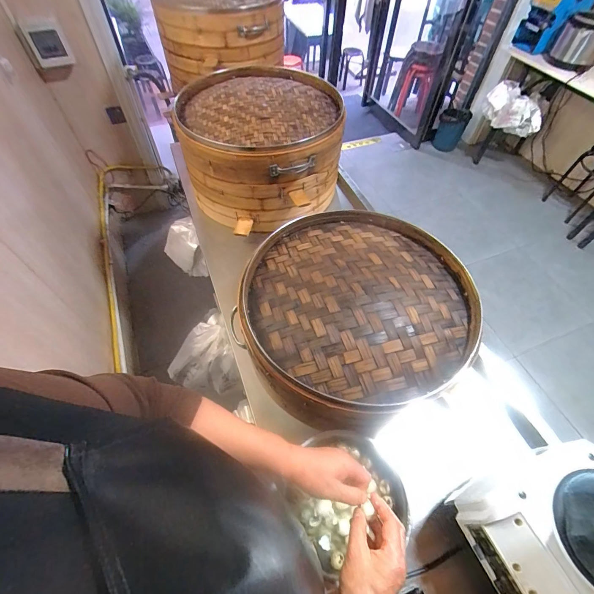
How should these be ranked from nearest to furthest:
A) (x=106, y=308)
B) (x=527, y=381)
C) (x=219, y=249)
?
(x=219, y=249), (x=106, y=308), (x=527, y=381)

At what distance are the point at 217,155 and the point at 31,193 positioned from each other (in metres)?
0.656

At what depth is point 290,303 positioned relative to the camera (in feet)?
2.176

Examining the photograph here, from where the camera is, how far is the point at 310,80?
102.2 cm

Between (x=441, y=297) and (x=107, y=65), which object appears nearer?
(x=441, y=297)

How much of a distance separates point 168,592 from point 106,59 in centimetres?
172.3

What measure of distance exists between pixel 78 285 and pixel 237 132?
30.78 inches

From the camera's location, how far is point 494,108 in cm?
225.5

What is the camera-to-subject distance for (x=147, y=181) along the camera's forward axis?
1889 mm

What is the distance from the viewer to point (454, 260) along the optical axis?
74.9cm

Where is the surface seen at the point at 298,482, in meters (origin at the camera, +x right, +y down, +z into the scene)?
(0.002, 0.250, 0.430)

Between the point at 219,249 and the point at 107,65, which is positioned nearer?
the point at 219,249

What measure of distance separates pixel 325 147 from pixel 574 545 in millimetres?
920

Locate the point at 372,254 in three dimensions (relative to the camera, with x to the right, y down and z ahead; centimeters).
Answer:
(17.6, -9.8, 74.1)

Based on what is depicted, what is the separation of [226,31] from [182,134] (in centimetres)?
48.8

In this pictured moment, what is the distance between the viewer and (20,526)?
0.170 meters

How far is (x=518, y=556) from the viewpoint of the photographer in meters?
0.462

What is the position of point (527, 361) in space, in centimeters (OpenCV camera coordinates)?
(122.2, 33.9, 169.3)

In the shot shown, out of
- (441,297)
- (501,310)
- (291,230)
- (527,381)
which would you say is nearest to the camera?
(441,297)

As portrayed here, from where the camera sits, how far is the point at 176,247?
1197 mm

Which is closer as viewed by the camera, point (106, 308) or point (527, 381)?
point (106, 308)

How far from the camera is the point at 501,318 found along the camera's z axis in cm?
186.3

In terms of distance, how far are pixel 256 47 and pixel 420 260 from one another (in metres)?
1.000
